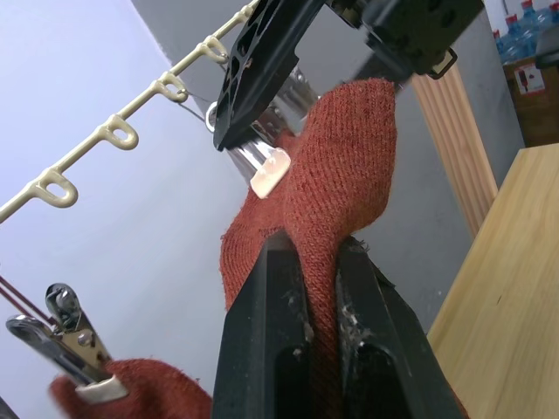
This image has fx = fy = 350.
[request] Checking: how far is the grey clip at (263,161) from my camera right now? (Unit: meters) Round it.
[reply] 0.14
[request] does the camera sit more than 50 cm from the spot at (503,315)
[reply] No
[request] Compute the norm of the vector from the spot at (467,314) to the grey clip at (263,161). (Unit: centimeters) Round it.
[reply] 23
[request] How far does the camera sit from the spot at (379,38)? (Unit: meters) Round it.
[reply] 0.12
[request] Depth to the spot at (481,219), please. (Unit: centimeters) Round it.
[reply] 39
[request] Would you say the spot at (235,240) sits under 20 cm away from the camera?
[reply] Yes
